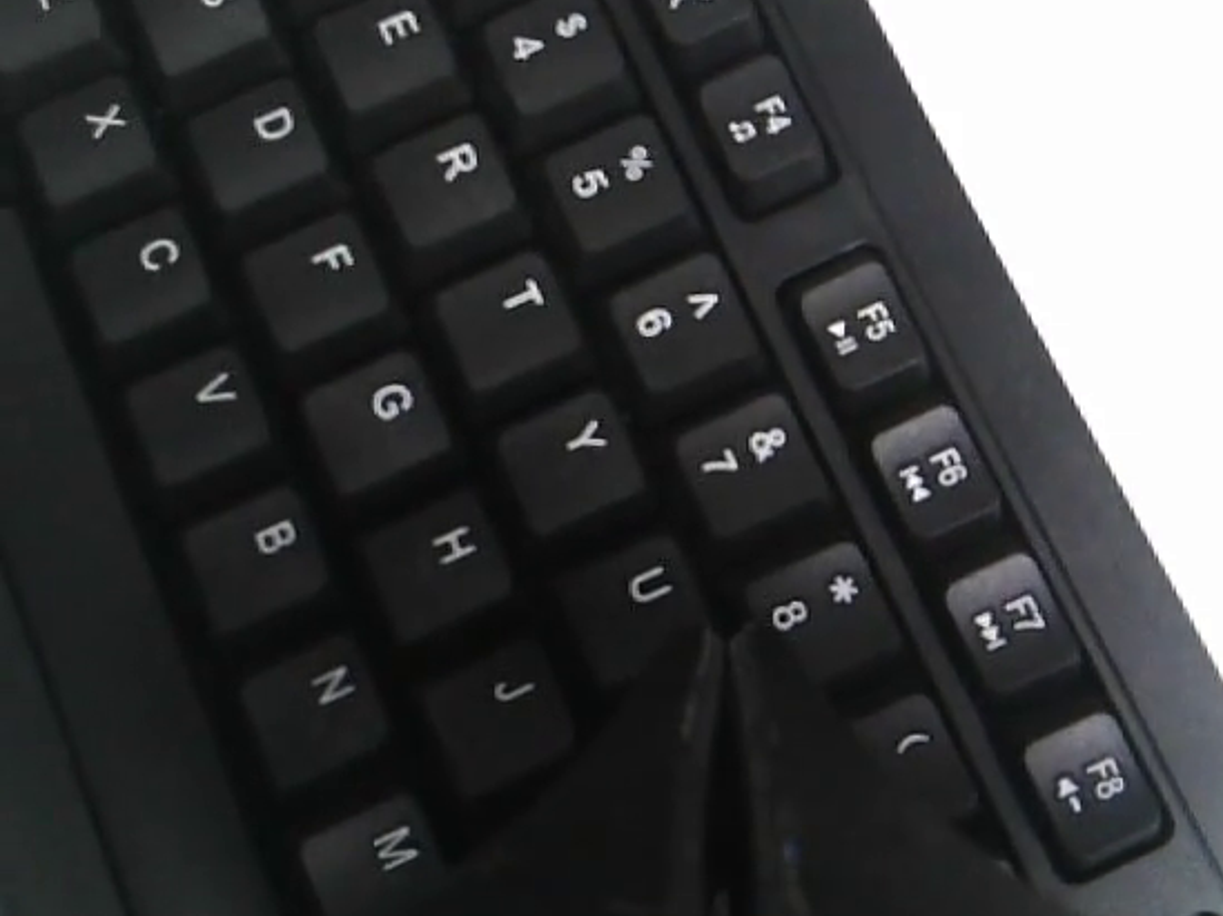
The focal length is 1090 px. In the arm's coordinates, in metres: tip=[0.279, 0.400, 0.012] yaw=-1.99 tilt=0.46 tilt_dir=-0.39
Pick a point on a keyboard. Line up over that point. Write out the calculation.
Keyboard: at (486, 335)
Spot straight below the gripper: (724, 759)
Error right in the image ≈ -0.028 m
Error up in the image ≈ 0.049 m
Image right, in the arm's axes = (cos(yaw), sin(yaw)) = (cos(-1.99), sin(-1.99)) = (-0.407, -0.913)
Image up, in the arm's axes = (-sin(yaw), cos(yaw)) = (0.913, -0.407)
Move = error right × image right + error up × image up = -0.028 × (-0.407, -0.913) + 0.049 × (0.913, -0.407) = (0.056, 0.006) m
New position = tip + move = (0.279, 0.400) + (0.056, 0.006) = (0.335, 0.406) m
Distance to move = √(0.056² + 0.006²) = 0.056 m
Lined up to begin with (within 0.02 m)? 0.056 ≥ 0.02, so no
